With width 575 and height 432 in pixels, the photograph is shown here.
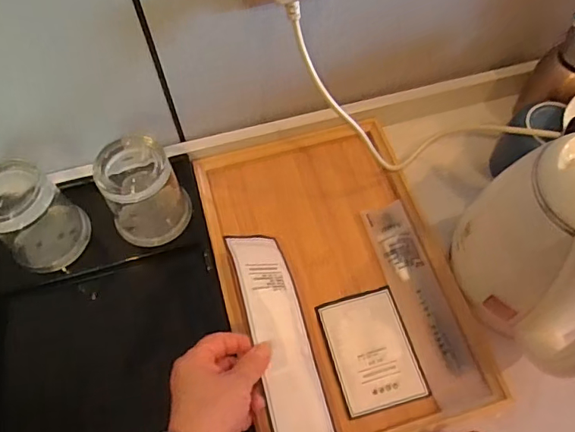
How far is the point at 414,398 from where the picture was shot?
445 millimetres

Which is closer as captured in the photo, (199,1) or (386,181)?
(199,1)

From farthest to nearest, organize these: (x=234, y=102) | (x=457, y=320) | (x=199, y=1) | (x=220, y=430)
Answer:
(x=234, y=102), (x=457, y=320), (x=199, y=1), (x=220, y=430)

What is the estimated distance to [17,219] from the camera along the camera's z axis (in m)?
0.442

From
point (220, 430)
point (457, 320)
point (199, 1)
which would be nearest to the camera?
point (220, 430)

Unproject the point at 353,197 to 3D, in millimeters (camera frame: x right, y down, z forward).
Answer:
(72, -21, 547)

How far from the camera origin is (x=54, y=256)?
0.499 meters

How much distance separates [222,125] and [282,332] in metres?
0.245

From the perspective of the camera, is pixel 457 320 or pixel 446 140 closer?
pixel 457 320

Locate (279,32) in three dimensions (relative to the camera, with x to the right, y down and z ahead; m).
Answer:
(-0.007, -0.170, 0.459)

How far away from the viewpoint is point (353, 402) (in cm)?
44.4

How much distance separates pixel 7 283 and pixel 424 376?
16.01 inches

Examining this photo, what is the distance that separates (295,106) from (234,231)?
15.5 cm

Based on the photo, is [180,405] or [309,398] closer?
[180,405]

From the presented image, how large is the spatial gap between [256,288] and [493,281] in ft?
0.751

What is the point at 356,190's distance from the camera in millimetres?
550

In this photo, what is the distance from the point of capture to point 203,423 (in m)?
0.344

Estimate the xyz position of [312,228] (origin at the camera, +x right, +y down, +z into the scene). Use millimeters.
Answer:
(28, 13, 538)

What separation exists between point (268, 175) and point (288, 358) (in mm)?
219

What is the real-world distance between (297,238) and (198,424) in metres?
0.235

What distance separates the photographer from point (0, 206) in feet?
1.417

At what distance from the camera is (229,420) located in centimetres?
35.4

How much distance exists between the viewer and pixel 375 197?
0.543 metres
